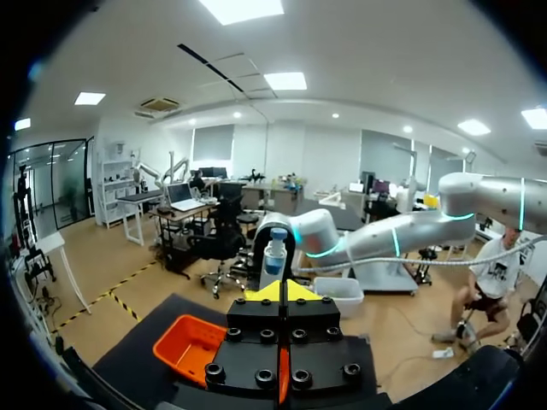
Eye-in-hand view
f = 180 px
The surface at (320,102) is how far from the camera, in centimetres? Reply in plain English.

Looking through the camera, the surface at (320,102) is about 287 cm away.

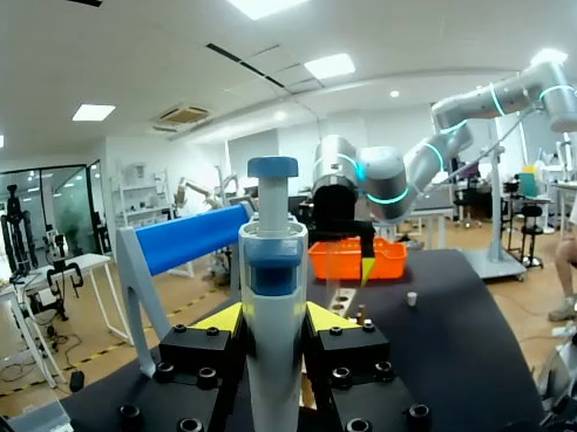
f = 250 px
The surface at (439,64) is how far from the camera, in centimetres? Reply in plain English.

Looking through the camera, the surface at (439,64) is about 276 cm away.

